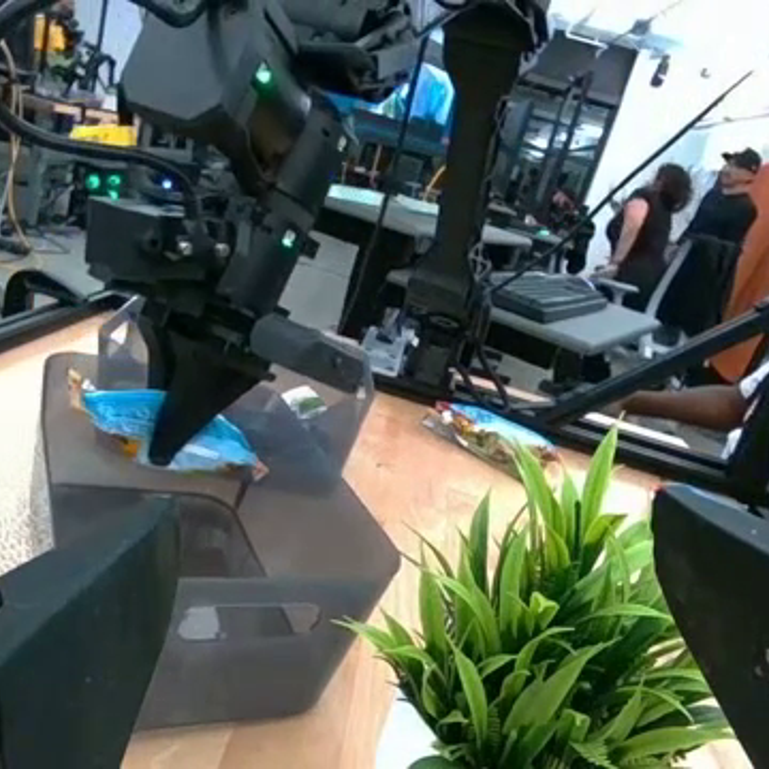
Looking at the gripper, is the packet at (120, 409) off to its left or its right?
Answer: left
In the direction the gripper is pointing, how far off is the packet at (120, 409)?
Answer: 237mm
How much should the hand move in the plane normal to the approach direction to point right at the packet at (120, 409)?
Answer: left 128mm, down 75mm
